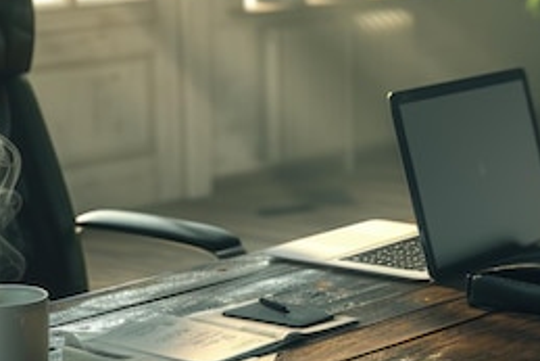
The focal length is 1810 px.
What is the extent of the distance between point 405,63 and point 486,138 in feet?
16.2

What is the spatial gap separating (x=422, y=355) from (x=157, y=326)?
363 millimetres

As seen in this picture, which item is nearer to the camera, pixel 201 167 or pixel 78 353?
pixel 78 353

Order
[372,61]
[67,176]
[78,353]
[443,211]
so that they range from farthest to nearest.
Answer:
[372,61] → [67,176] → [443,211] → [78,353]

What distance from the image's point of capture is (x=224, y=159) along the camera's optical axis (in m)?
6.97

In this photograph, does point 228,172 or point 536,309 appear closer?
point 536,309

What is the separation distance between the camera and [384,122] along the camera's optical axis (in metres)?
7.74

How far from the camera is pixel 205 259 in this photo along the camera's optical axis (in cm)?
589

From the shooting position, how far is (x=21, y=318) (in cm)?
197

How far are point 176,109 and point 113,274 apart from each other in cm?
129

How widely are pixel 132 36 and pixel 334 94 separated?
1.15 meters

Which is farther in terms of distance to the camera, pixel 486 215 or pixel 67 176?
pixel 67 176

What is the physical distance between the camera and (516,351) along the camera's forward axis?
2249 millimetres

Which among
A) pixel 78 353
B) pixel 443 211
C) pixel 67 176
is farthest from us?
pixel 67 176

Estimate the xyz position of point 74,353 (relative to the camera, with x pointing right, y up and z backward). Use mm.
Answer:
(-237, -210, -2217)

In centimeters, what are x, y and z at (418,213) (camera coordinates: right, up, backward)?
(21, -5, -259)

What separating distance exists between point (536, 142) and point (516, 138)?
69 millimetres

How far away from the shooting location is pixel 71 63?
20.6 feet

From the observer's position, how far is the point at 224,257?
3.00 metres

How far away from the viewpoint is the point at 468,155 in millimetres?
2693

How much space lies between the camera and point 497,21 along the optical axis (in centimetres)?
806

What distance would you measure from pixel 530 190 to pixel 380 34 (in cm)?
470

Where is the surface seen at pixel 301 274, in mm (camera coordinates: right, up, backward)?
(46, -140, -2705)
